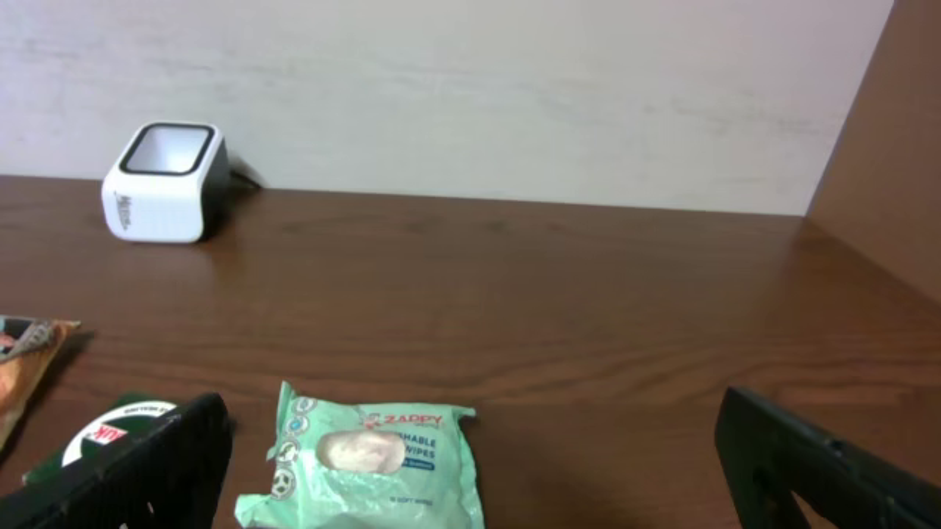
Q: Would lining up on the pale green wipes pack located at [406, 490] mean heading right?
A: no
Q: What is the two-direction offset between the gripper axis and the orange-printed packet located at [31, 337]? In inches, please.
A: Go 10.6in left and 3.6in down.
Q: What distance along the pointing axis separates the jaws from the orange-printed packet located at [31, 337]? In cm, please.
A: About 17.1cm, forward only.
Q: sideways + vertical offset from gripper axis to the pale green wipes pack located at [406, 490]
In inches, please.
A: The gripper should go 1.1in left and 4.8in down.
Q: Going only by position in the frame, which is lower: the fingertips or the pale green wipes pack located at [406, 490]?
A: The pale green wipes pack located at [406, 490] is lower in the frame.
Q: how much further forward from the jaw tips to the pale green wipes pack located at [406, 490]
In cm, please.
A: Looks like 9.0cm.
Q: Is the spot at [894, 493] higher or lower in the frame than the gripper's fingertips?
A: In the frame, the spot at [894, 493] appears lower than the gripper's fingertips.
